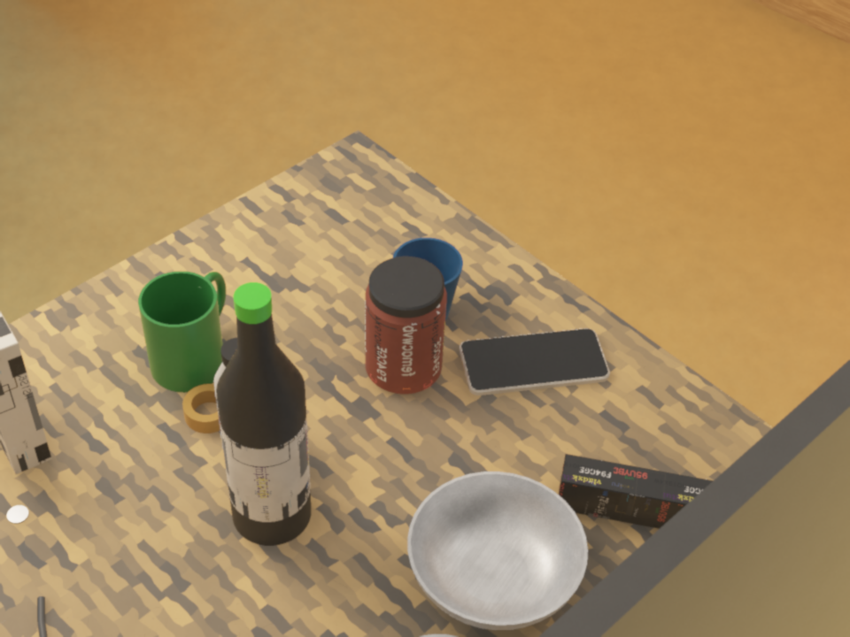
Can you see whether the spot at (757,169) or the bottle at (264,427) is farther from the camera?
The spot at (757,169)

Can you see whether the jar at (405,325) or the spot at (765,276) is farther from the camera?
The spot at (765,276)

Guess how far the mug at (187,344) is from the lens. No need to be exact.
Around 1.3 metres

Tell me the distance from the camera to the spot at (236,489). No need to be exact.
Around 1.2 metres

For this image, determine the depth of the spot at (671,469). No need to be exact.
Around 1.3 metres

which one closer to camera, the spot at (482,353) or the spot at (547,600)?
The spot at (547,600)

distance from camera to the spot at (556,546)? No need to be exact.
Around 1.2 metres

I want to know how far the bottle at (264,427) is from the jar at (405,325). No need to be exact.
Around 0.2 metres

